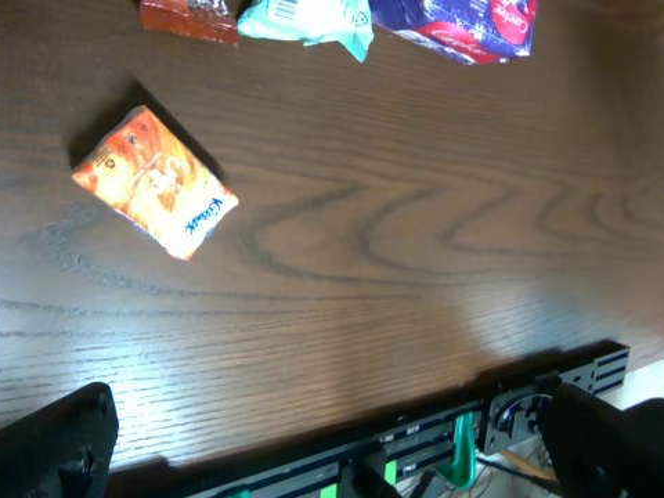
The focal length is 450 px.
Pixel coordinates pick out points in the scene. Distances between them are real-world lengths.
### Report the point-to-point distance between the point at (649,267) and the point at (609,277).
0.117 metres

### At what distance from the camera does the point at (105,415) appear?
0.093 metres

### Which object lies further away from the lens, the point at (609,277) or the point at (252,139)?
The point at (609,277)

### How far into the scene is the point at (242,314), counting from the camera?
0.314 metres

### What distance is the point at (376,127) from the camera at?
0.349 metres

